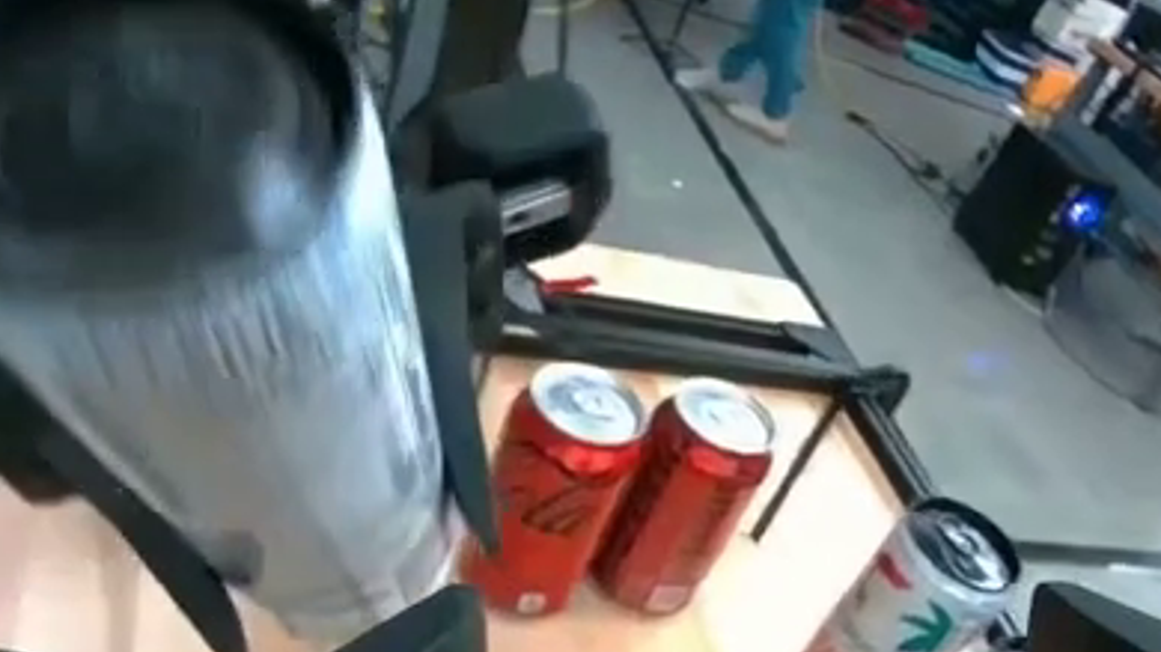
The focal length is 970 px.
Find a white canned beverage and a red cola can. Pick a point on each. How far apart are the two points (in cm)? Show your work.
White canned beverage: at (927, 596), depth ≈ 39.8 cm
Red cola can: at (709, 430), depth ≈ 45.8 cm
Gap across the image ≈ 11.3 cm
Depth gap = 45.8 - 39.8 = 6.0 cm
Straight-line distance = √(gap across the image² + depth gap²) = √(11.3² + 6.0²) = 12.8 cm
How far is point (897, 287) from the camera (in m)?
3.335
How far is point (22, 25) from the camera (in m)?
0.117
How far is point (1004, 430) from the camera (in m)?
2.858
